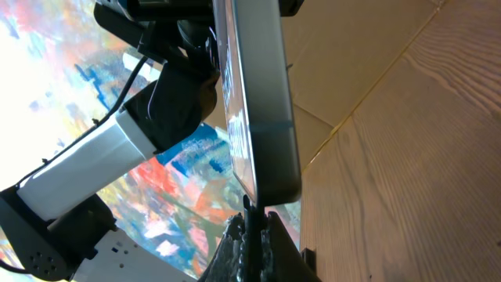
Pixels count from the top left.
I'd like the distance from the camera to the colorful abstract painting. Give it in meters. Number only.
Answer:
0.945
